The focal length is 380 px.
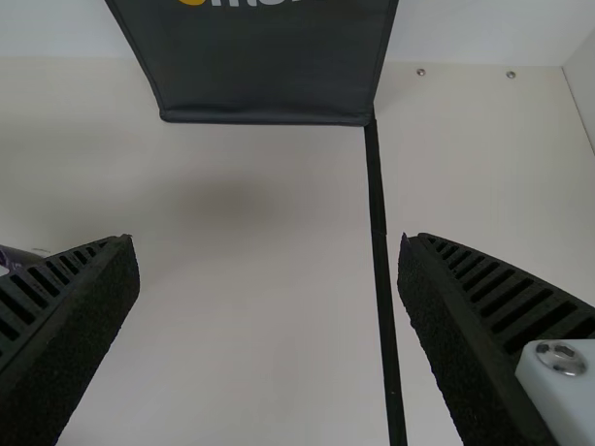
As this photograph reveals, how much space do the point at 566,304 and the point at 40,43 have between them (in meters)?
0.725

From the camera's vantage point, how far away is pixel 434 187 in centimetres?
50.0

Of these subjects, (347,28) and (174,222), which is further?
(174,222)

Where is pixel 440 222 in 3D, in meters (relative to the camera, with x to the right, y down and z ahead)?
(0.179, -0.001, 0.479)

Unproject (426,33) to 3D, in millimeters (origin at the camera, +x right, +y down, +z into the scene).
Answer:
(187, -275, 547)

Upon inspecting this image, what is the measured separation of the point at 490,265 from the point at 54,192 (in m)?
0.543

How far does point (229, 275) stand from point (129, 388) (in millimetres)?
156

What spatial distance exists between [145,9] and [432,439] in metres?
0.526

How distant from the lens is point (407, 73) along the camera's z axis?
584 mm

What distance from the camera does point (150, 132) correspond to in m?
0.532

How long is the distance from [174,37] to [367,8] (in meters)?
0.211

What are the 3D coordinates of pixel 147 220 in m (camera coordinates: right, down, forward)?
(-0.189, -0.003, 0.477)

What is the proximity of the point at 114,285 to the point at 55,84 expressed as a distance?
1.999 ft

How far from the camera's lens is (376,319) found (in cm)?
42.9

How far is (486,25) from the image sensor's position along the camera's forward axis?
0.534m

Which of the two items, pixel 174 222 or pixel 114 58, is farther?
pixel 114 58

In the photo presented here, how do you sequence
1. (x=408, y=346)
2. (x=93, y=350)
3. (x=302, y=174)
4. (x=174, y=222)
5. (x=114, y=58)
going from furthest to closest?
1. (x=114, y=58)
2. (x=302, y=174)
3. (x=174, y=222)
4. (x=408, y=346)
5. (x=93, y=350)

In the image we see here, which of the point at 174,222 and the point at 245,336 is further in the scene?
the point at 174,222

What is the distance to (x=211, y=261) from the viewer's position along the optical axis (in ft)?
1.494

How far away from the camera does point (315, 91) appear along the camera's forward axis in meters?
0.492

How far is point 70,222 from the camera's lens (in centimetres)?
47.5

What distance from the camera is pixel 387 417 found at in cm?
38.9

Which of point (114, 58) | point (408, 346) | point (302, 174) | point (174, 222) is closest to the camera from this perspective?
point (408, 346)
